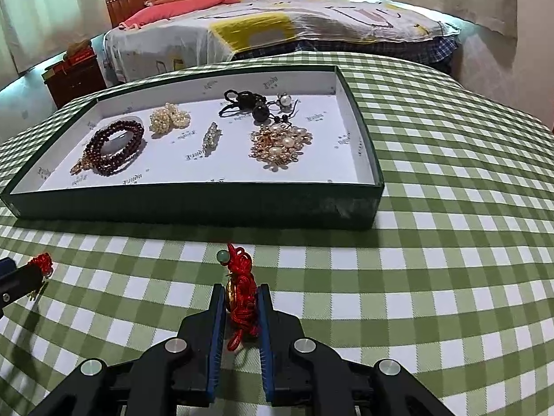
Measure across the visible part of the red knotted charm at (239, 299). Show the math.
Actual span ≈ 3.9 cm
Edges: (233, 246), (243, 333)
Apparent span = √((243 - 233)² + (333 - 246)²) = 88 px
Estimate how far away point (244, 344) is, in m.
0.119
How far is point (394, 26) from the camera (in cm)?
72.6
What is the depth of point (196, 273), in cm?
14.9
